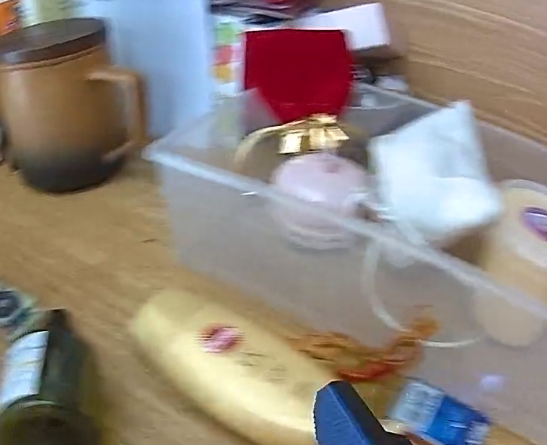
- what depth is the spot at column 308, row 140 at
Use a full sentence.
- The camera is separated from the spot at column 308, row 140 by 28.9 centimeters.
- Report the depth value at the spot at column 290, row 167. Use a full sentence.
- The estimated depth of the spot at column 290, row 167 from the camera is 27.9 centimeters.
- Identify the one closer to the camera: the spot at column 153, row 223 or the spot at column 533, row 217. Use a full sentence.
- Measured from the camera, the closer of the spot at column 153, row 223 and the spot at column 533, row 217 is the spot at column 533, row 217.
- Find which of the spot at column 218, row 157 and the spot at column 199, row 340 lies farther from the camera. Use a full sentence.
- As for the spot at column 218, row 157 and the spot at column 199, row 340, the farther away is the spot at column 218, row 157.
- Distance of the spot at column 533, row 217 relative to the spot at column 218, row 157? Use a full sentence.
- The spot at column 218, row 157 and the spot at column 533, row 217 sit about 18.0 centimeters from each other.
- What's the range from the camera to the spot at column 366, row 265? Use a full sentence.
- The spot at column 366, row 265 has a depth from the camera of 18.8 centimeters.
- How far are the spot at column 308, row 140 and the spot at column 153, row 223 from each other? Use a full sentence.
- The spot at column 153, row 223 lies at a distance from the spot at column 308, row 140 of about 11.2 centimeters.
